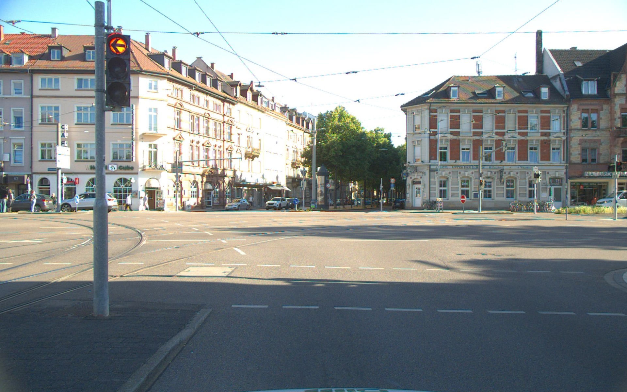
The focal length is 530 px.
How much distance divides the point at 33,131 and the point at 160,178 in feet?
46.5

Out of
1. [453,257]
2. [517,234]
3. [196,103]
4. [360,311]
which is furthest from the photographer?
[196,103]

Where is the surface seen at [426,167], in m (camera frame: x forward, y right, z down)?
(57.93, 11.82, -2.66)

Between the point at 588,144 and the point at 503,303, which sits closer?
the point at 503,303

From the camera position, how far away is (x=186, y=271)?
31.5 ft

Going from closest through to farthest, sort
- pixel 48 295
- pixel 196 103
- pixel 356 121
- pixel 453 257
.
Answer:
pixel 48 295 → pixel 453 257 → pixel 196 103 → pixel 356 121

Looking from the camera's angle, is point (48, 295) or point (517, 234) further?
point (517, 234)

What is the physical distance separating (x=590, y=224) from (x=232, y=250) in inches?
755

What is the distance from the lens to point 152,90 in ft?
190

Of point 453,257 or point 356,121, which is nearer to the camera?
point 453,257

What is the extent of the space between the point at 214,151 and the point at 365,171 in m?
21.3

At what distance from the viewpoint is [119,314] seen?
635cm

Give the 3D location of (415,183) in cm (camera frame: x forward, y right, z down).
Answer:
(5936, 1093, -102)

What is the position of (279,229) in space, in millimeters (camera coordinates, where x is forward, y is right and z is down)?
(21159, -1594, 1389)

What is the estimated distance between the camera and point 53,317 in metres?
6.11

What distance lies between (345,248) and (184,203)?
2007 inches

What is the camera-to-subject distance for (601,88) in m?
58.9

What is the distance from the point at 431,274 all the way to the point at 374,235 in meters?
8.69

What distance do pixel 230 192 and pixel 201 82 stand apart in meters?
15.1

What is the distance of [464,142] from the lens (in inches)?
2282

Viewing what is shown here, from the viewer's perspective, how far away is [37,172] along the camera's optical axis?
57.0 m

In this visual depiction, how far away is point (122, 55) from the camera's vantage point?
240 inches

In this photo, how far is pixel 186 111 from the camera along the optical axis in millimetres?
63179
